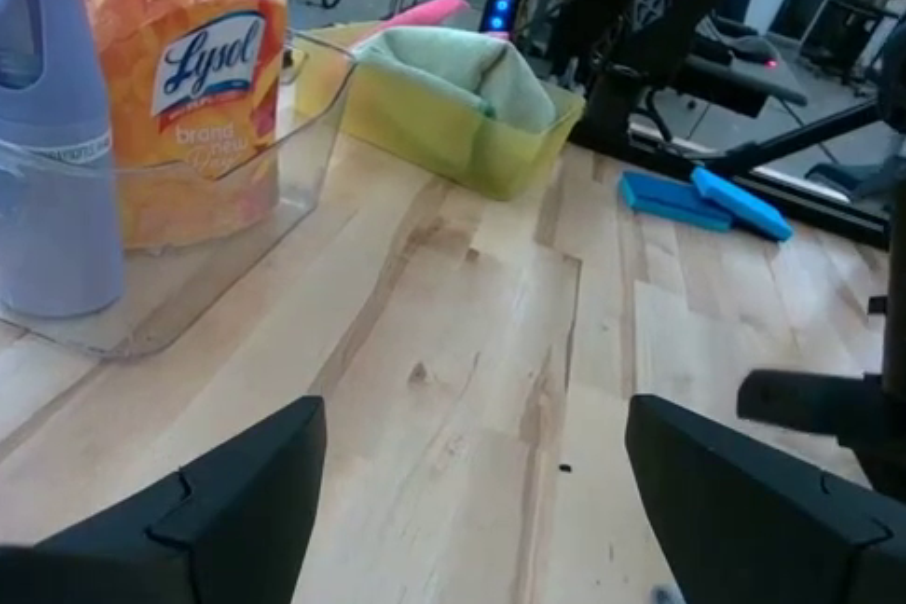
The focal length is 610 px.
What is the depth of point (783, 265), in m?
0.578
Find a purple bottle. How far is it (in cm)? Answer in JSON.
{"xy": [34, 86], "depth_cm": 23.1}
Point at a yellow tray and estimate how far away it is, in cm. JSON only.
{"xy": [493, 157], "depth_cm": 51.6}
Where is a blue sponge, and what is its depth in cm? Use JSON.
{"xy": [722, 192], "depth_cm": 61.3}
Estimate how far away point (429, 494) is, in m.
0.270
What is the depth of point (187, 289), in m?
0.336
